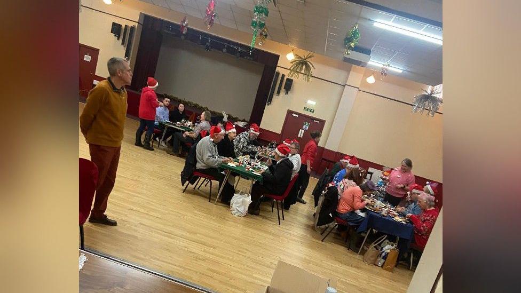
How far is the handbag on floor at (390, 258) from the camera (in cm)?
464.5
